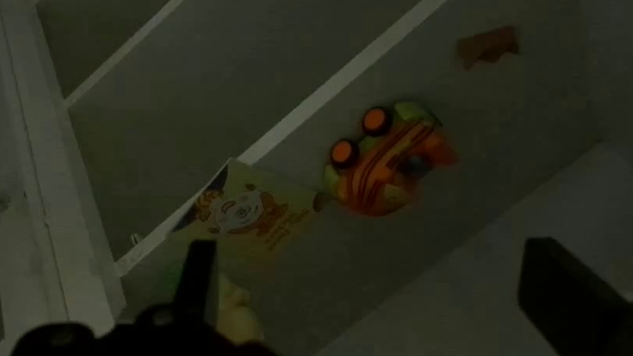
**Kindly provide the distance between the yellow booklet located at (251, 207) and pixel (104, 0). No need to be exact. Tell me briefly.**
Just about 0.55 m.

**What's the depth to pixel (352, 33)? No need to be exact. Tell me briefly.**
0.83 m from the camera.

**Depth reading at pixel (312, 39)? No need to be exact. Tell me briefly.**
About 0.81 m.

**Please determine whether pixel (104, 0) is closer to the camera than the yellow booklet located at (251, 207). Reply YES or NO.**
NO

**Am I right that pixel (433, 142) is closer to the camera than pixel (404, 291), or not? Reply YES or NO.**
YES

